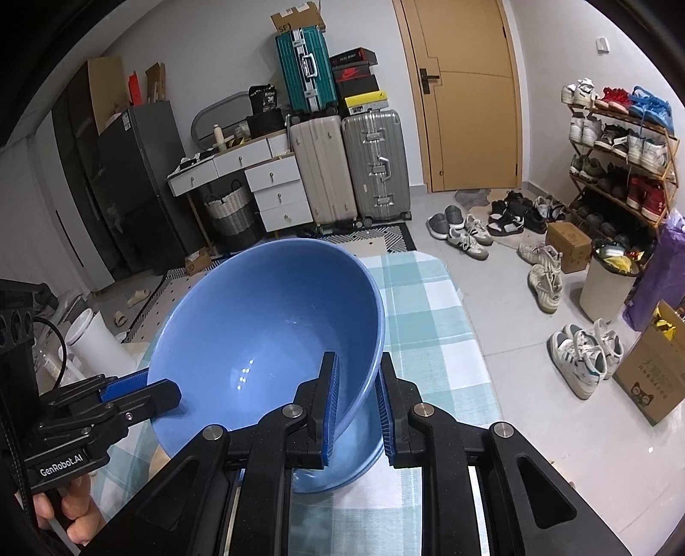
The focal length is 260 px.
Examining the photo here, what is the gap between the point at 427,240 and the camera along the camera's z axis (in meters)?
1.635

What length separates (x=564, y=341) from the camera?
791 millimetres

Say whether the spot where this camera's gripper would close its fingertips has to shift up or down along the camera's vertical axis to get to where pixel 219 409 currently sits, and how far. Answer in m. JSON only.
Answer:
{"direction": "down", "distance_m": 0.056}

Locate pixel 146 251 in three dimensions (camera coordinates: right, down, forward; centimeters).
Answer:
(-204.6, -42.1, 193.8)

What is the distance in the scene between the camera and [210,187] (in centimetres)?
190.9

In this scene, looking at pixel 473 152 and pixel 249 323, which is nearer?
pixel 249 323

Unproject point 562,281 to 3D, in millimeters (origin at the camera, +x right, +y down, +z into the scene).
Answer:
(1147, -72, 1111)

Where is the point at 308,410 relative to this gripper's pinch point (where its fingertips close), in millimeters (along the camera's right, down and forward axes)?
(-17, 2, -49)

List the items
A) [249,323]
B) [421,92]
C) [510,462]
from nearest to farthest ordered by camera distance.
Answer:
[510,462], [249,323], [421,92]

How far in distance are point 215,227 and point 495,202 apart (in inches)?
91.61

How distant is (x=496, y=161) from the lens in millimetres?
2071

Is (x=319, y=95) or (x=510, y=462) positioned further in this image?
(x=319, y=95)

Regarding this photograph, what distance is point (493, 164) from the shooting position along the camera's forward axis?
2086mm

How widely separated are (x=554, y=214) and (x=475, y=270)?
3.235ft

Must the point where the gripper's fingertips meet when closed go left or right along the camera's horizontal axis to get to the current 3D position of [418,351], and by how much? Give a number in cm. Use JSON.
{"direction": "right", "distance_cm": 10.4}

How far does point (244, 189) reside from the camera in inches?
73.00

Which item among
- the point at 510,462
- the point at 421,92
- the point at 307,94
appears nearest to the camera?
the point at 510,462

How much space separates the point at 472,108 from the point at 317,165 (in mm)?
1538

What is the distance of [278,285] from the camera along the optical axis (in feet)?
0.753

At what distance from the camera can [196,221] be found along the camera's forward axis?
2.001 metres

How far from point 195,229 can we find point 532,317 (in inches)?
102.85

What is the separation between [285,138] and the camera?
1.545 m

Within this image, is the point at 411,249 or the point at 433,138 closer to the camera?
the point at 411,249

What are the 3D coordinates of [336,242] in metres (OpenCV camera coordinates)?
(-0.129, -0.367, 1.824)

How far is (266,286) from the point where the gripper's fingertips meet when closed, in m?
0.137

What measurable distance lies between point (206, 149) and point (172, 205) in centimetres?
60.3

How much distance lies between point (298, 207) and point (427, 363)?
5.680 feet
